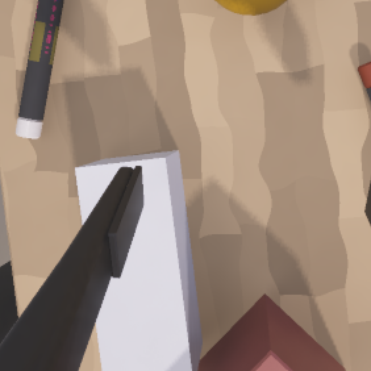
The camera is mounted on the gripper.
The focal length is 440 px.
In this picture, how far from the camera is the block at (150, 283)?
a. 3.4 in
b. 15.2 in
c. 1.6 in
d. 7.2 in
d
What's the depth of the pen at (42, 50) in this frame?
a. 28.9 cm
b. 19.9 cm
b
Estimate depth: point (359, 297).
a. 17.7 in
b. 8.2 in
b
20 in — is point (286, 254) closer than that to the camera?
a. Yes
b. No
a
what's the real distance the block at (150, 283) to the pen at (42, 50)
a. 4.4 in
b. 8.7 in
a
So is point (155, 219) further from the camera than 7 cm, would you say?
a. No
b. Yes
b
